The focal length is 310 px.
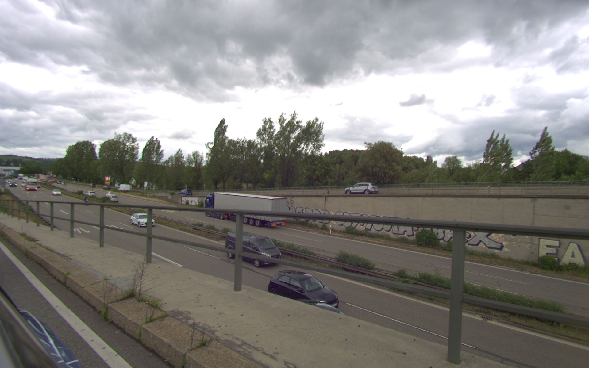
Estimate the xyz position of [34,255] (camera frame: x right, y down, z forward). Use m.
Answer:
(-5.39, 1.49, 6.46)

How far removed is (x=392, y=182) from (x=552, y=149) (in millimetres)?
18159

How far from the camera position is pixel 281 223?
126 feet

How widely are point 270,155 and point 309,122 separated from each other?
1052cm

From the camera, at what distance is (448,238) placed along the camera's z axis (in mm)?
30837

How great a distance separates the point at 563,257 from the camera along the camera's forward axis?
25028 mm

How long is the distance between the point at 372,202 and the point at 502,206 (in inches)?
501

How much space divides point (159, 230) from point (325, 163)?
29.6 m

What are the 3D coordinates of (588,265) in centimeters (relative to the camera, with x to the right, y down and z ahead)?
(2351, 631, 2407)

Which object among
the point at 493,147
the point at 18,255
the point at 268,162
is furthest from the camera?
the point at 268,162

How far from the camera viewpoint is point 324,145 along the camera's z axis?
7024cm

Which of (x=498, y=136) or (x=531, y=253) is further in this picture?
(x=498, y=136)

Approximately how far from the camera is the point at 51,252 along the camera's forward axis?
6.53m

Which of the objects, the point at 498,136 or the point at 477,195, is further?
the point at 498,136

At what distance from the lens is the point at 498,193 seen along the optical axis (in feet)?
110

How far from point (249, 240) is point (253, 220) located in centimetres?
1681

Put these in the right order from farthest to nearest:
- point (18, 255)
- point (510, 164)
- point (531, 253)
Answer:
point (510, 164) > point (531, 253) > point (18, 255)

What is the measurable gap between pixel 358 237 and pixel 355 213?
125 inches

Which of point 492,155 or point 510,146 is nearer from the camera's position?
point 492,155

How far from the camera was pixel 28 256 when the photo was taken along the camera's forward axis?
6953 millimetres

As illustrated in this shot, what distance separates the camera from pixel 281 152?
201ft

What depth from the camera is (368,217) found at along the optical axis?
36.7 metres

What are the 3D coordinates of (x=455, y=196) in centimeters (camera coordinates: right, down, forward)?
(1640, 132, 3033)
